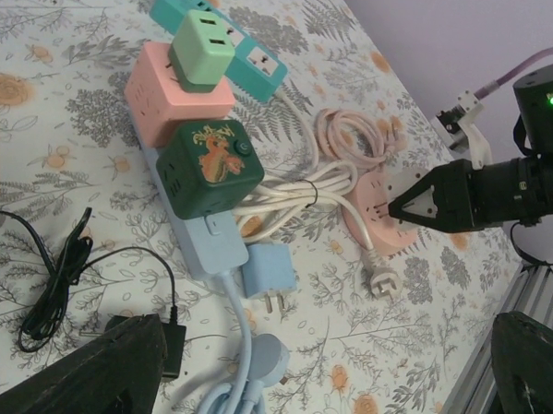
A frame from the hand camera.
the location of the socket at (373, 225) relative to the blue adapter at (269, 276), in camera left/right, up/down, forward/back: 10 cm right, 3 cm up and 11 cm forward
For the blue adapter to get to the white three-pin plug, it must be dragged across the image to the right.
